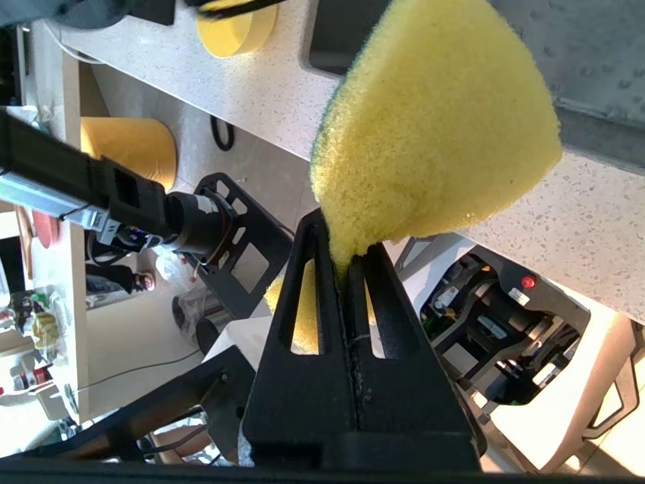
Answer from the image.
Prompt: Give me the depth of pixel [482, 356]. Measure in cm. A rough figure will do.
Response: 103 cm, roughly.

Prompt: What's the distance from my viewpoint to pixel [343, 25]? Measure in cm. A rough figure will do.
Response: Approximately 52 cm.

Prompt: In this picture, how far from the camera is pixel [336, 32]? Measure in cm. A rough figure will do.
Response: Close to 52 cm.

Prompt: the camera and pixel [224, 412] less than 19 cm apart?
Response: no

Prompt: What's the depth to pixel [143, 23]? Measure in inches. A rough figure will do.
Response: It's about 28 in away.

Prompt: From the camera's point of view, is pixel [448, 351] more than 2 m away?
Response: no

